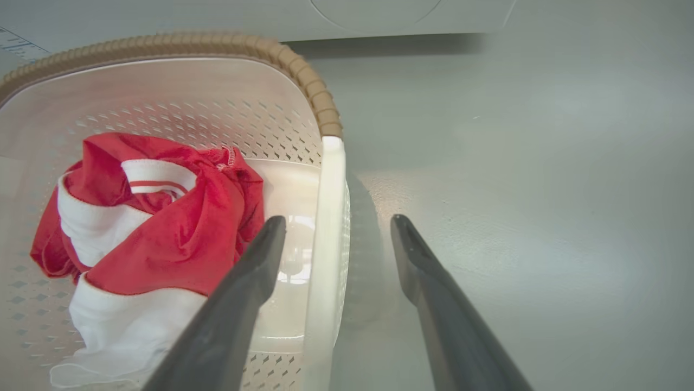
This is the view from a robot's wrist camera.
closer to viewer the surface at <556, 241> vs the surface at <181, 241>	surface at <181, 241>
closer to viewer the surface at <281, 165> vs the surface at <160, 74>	surface at <160, 74>
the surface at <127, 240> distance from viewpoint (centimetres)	17.8
